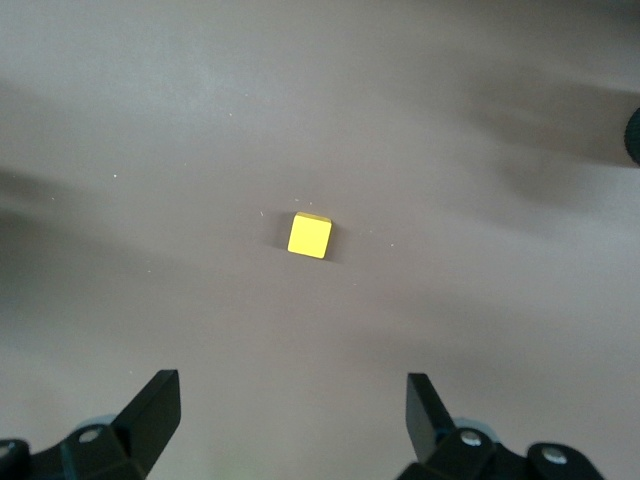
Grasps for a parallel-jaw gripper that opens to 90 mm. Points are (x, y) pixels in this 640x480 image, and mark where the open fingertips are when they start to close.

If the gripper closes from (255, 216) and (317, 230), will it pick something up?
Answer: No

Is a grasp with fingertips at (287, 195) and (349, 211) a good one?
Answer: No

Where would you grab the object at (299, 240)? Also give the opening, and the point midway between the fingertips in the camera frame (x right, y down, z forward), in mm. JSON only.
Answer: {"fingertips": [[286, 227], [335, 238]], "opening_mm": 70, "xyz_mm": [-16, -12, 541]}

